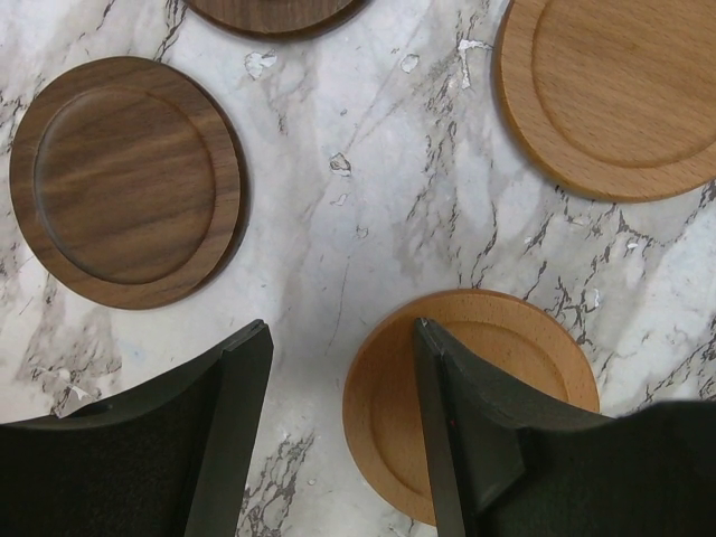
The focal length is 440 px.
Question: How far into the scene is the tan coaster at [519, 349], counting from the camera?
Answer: about 6.0 inches

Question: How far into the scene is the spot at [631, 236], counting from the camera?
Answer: about 5.9 inches

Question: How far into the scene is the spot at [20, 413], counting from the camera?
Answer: about 7.1 inches

